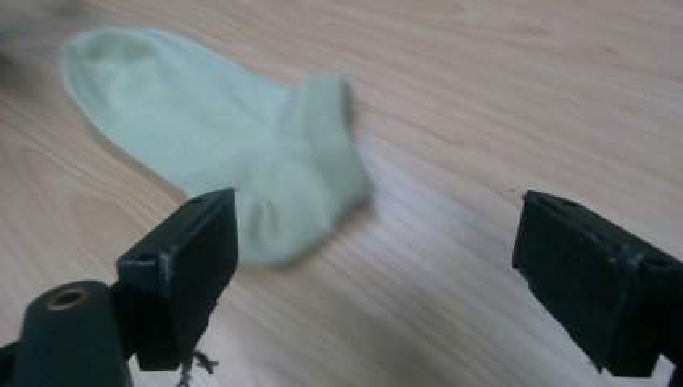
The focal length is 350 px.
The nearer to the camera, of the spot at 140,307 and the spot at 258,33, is the spot at 140,307.
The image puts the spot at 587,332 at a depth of 2.8 inches.
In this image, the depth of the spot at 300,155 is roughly 6.8 inches.
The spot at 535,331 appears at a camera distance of 4.9 inches.
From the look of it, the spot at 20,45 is 10.0 inches from the camera.
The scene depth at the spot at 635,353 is 2.5 inches.
